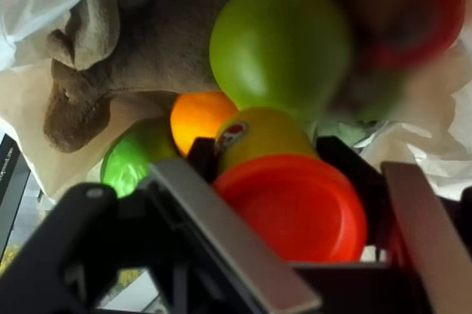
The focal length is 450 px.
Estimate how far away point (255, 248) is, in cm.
9.0
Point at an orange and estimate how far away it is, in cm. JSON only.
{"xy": [202, 117], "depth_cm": 26.8}
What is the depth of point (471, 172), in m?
0.255
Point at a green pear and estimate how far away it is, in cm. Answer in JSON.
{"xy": [280, 41], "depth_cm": 19.0}
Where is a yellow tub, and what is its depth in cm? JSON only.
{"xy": [283, 195], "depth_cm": 12.3}
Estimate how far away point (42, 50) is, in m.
0.235
